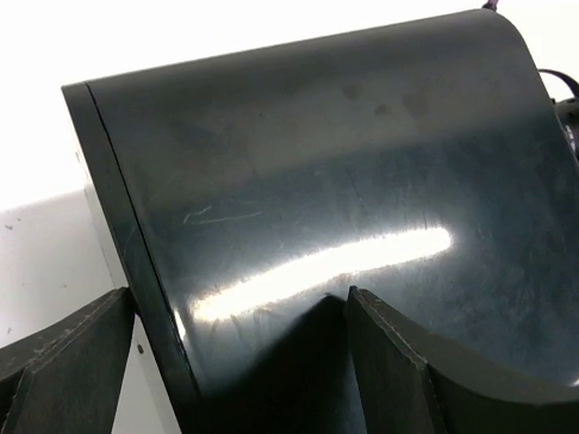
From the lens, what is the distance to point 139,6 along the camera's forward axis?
0.349 meters

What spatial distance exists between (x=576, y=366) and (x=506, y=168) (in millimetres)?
76

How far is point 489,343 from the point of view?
161 millimetres

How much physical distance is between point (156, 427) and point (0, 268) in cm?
13.9

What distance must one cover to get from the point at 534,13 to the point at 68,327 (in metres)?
0.535

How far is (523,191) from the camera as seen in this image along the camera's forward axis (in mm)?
182

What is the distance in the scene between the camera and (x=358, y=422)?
0.138m

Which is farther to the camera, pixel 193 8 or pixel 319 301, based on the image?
pixel 193 8

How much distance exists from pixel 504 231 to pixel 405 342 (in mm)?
94

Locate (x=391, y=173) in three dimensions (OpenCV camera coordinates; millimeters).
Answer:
(35, -15, 163)

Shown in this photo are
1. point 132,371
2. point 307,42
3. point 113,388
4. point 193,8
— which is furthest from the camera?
point 193,8

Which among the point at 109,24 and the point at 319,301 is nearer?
the point at 319,301

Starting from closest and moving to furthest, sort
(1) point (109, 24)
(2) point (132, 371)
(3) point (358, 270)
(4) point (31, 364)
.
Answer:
(4) point (31, 364) → (3) point (358, 270) → (2) point (132, 371) → (1) point (109, 24)

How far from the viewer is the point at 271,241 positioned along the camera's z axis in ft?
0.464

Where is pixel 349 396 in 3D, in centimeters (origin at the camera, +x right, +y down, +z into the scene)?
(1.8, 5.4, 13.9)

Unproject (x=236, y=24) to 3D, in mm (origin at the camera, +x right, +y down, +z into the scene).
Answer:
(-42, -151, 373)

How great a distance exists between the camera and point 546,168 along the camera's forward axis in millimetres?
189

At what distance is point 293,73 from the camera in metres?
0.161

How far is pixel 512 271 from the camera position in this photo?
6.75 inches

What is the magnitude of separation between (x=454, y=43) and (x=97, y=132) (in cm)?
13.8

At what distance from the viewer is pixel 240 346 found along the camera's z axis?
0.430 feet

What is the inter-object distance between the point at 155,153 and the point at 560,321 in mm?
154
